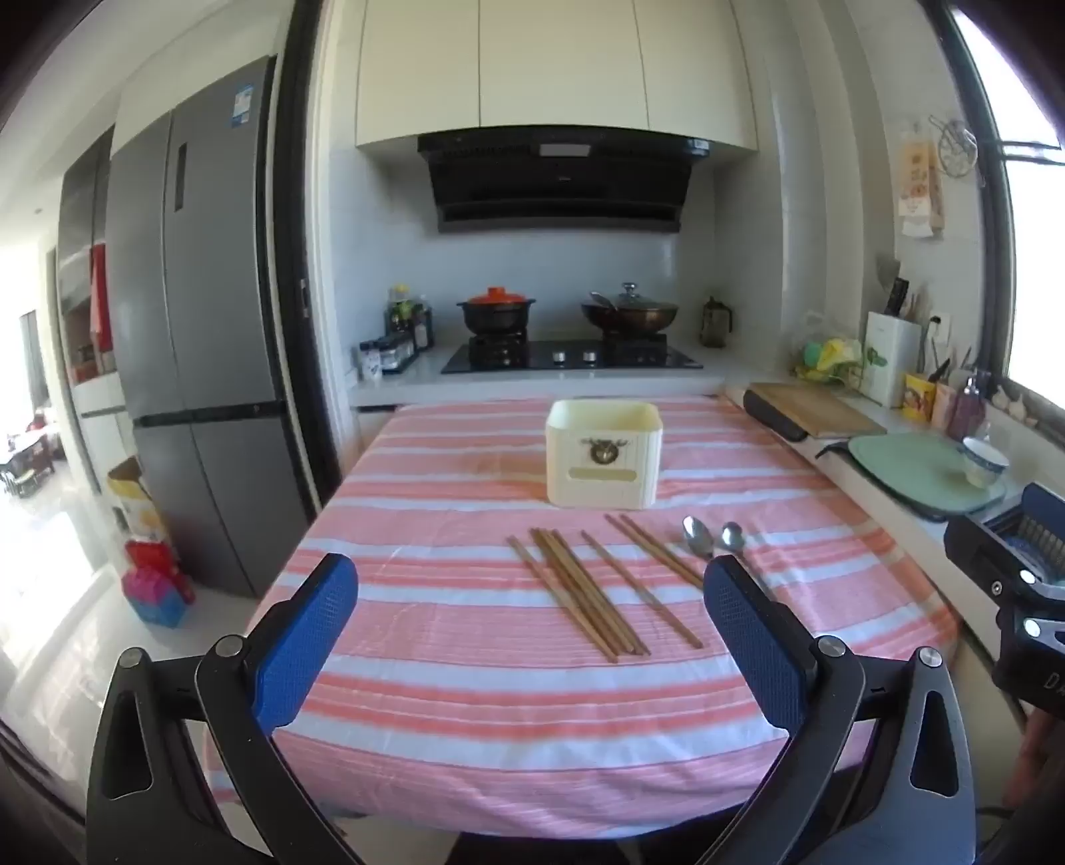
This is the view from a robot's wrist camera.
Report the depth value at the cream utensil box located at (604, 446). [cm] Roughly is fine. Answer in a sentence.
In this image, the depth of the cream utensil box located at (604, 446) is roughly 55 cm.
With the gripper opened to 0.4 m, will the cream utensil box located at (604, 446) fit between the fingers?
yes
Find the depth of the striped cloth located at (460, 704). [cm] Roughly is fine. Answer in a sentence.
The z-distance from the camera to the striped cloth located at (460, 704) is 30 cm.
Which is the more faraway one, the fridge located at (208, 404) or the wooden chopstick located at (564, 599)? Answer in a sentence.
In terms of distance to the camera, between the fridge located at (208, 404) and the wooden chopstick located at (564, 599) the larger belongs to the fridge.
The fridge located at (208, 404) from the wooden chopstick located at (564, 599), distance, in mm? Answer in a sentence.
The distance from the fridge located at (208, 404) to the wooden chopstick located at (564, 599) is 1191 mm.
